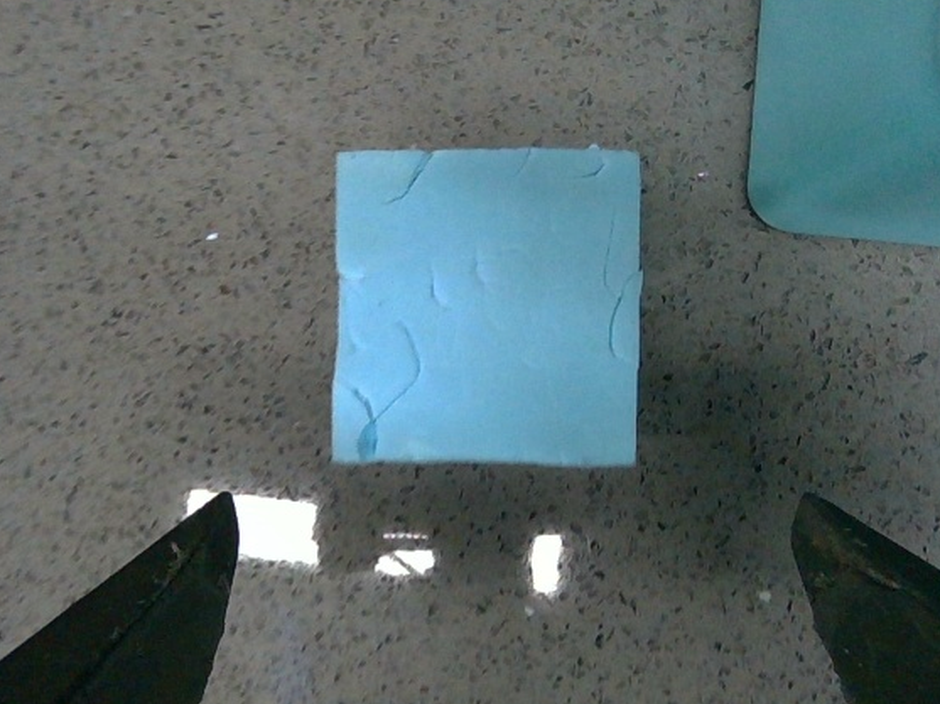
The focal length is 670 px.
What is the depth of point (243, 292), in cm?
18.2
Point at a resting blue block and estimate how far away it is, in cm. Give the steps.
Position in the image: (490, 277)
Edges: (484, 462), (489, 151)
Span in the image = √((489 - 484)² + (462 - 151)²) = 311 px
Physical span ≈ 5.7 cm
Distance = focal length × physical span / span in the image = 670 × 5.7 / 311 = 12.3 cm
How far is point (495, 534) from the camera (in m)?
0.18
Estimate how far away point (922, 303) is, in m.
0.18
